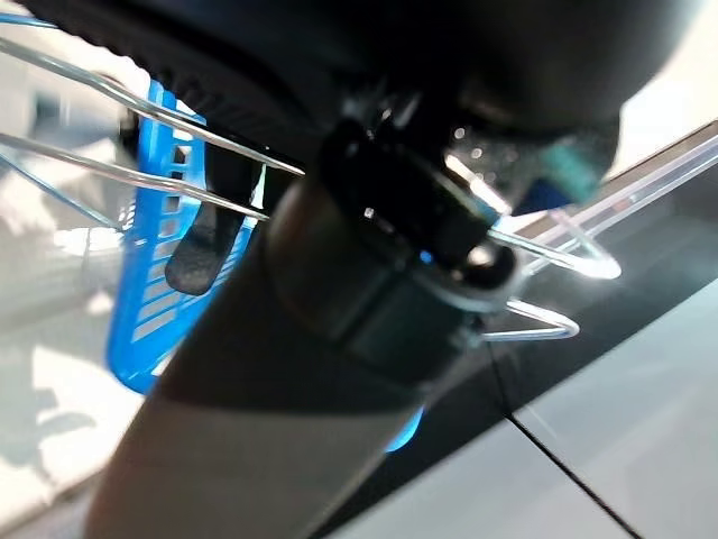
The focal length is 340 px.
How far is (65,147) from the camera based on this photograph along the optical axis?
42.3 centimetres

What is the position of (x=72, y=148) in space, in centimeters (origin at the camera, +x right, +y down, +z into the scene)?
(-36.9, -18.0, 42.5)

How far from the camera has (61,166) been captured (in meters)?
0.426

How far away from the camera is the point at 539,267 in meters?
0.572

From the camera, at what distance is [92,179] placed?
17.29 inches

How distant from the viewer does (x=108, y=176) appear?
0.443 m

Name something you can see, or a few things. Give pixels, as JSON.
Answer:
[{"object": "blue wall", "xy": [153, 293]}]

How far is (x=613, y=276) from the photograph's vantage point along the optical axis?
0.634 m

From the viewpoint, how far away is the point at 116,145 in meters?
0.442

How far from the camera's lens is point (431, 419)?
60.9 cm
